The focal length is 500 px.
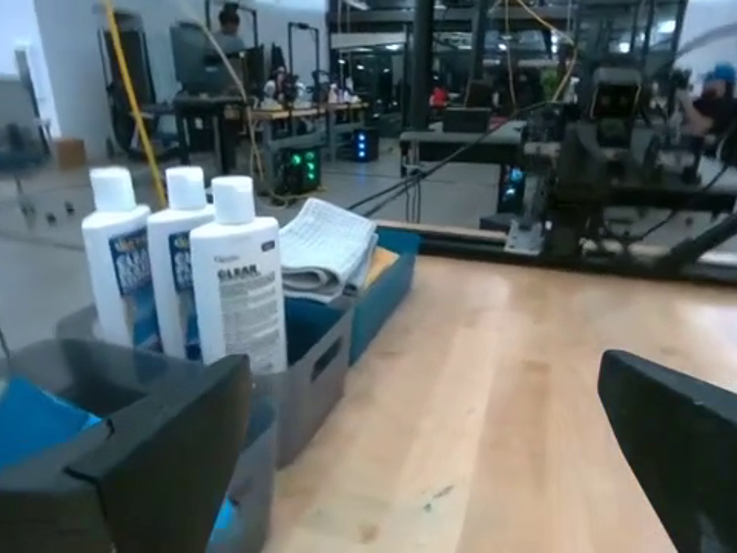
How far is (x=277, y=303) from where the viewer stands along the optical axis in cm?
38.0

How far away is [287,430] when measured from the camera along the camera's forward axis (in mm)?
336

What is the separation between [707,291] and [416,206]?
803 mm

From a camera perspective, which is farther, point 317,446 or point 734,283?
point 734,283

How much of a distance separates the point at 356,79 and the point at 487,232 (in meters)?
4.700

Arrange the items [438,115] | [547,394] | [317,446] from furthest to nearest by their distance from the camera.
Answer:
[438,115] > [547,394] > [317,446]

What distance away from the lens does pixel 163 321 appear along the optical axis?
0.396 m

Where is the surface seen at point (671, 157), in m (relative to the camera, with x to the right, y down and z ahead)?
(0.319, -0.125, 0.515)

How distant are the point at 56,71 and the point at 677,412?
20.245 feet

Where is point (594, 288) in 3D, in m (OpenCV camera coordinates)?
(0.302, 0.015, 0.655)

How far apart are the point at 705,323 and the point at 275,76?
4.807 metres

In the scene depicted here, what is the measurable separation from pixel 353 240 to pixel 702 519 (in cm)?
50.8

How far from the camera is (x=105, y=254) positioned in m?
0.361

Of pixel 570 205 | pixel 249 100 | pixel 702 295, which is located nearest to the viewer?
pixel 702 295

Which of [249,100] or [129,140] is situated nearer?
[249,100]

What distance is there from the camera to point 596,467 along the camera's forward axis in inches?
13.48

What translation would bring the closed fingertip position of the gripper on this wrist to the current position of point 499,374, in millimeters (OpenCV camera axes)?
(110, 70, 349)

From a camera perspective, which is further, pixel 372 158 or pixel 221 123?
pixel 372 158

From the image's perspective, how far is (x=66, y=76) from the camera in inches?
199.80

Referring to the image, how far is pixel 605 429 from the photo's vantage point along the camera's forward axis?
0.382 m

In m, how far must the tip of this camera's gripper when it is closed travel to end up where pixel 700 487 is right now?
0.054

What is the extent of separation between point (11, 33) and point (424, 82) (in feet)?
16.780

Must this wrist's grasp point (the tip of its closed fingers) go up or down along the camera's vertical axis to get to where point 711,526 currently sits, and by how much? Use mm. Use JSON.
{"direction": "down", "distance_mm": 18}

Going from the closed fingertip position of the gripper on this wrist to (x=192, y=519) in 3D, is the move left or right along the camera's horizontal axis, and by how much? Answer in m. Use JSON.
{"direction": "left", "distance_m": 0.041}

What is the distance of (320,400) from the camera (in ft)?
1.237

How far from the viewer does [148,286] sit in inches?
15.47

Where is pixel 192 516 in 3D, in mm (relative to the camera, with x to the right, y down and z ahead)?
(-29, 39, 80)
